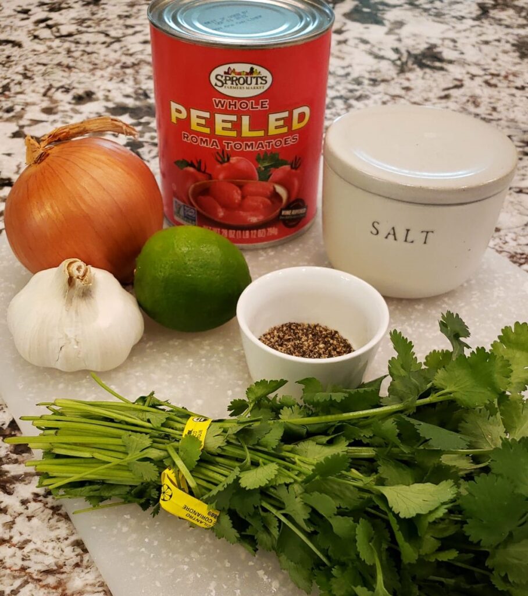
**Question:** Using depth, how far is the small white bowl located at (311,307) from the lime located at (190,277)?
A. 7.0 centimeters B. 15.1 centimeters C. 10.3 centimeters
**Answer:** A.

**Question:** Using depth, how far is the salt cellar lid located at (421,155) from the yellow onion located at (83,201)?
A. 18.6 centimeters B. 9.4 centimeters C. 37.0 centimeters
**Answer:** A.

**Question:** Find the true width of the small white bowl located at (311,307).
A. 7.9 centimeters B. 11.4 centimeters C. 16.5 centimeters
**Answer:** A.

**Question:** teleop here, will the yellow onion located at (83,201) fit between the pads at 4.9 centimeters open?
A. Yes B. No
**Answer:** B.

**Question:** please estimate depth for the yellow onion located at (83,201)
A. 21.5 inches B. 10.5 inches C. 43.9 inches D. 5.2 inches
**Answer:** A.

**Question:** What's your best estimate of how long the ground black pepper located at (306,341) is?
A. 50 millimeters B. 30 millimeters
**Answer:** A.

